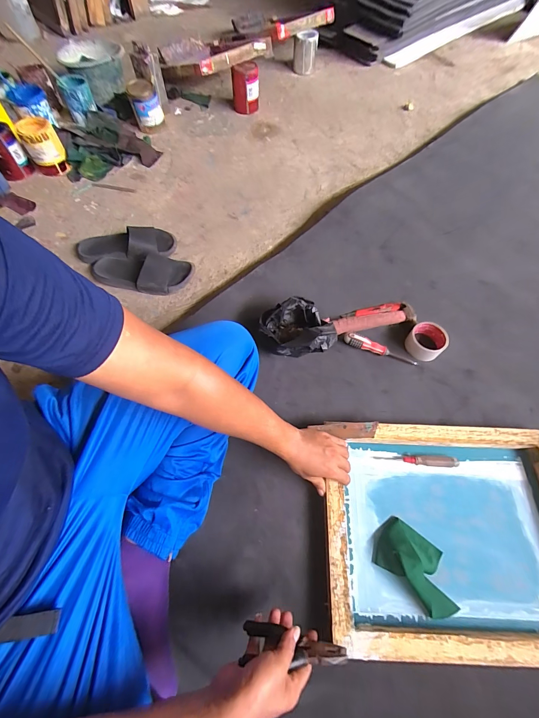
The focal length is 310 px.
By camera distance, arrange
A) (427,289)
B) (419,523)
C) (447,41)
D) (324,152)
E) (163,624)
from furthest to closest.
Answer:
(447,41), (324,152), (427,289), (419,523), (163,624)

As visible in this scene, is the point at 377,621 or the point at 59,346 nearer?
the point at 59,346

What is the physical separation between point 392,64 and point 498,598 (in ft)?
6.312

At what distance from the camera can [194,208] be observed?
3.239 ft

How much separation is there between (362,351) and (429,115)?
1.187 meters

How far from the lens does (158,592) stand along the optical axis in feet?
1.590

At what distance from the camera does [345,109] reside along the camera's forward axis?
120.5cm

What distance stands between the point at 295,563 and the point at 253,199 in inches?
39.73

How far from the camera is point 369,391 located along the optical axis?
2.342 ft

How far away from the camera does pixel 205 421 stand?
43.4 cm

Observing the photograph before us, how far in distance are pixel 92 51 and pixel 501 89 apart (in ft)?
5.328

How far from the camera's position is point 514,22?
1406 millimetres

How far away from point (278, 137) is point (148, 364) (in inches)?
46.15

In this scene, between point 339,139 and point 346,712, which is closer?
point 346,712

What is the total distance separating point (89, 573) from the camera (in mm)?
408

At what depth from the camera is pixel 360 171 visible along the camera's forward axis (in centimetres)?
109.1

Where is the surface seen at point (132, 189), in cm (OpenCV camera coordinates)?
(-43.7, -54.0, 98.0)

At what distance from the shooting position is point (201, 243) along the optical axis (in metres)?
0.931

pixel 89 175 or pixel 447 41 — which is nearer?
pixel 89 175

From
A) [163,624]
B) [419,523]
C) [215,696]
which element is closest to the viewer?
[215,696]

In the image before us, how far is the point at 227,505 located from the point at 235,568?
106 mm

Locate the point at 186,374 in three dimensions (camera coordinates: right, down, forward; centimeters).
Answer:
(-10.5, 1.9, 38.8)

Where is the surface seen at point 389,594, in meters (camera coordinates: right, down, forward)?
(0.211, 0.414, 0.540)
